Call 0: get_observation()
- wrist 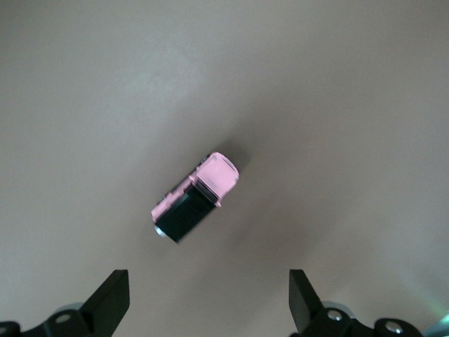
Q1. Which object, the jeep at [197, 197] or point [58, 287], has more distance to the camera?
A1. point [58, 287]

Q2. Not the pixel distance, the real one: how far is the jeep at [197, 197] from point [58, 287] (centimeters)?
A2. 25.3cm

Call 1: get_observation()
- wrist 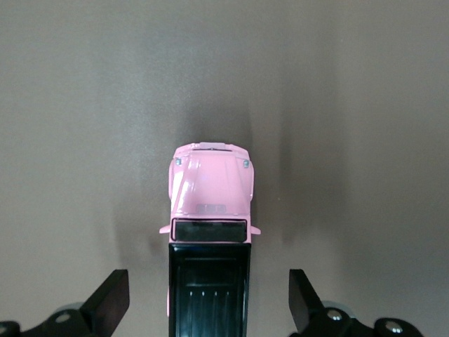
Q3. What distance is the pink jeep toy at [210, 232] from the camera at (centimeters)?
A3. 14.7cm

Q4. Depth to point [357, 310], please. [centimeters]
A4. 20.6cm

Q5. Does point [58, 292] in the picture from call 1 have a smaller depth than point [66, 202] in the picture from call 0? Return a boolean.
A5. true

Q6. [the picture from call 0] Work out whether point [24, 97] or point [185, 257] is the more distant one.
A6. point [185, 257]

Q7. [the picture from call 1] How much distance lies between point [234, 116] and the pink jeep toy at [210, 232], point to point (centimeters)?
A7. 8.1cm

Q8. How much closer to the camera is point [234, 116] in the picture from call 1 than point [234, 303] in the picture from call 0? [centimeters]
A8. 25.7cm

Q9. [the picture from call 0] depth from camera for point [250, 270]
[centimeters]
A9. 43.1cm

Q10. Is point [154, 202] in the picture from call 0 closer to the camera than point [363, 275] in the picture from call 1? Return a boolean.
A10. false

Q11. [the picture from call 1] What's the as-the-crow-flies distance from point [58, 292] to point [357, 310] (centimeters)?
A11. 22.1cm

